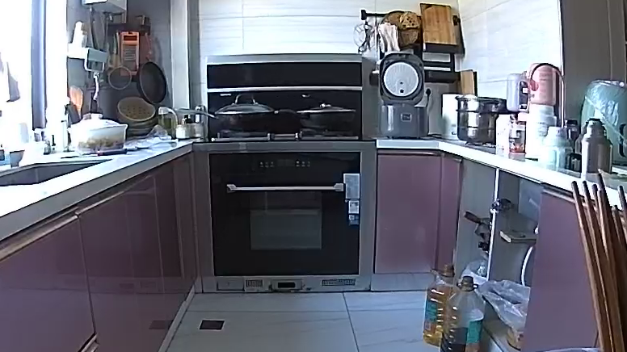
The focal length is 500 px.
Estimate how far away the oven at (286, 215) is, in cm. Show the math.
Physical size ≈ 80.4 cm
Endpoints: (208, 215), (372, 215)
Size in the image = 372 − 208 = 164 px
Depth = focal length × physical size / size in the image = 500 × 80.4 / 164 = 245.1 cm
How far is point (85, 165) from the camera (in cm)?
162.7
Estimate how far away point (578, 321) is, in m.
1.118
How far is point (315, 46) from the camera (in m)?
2.723
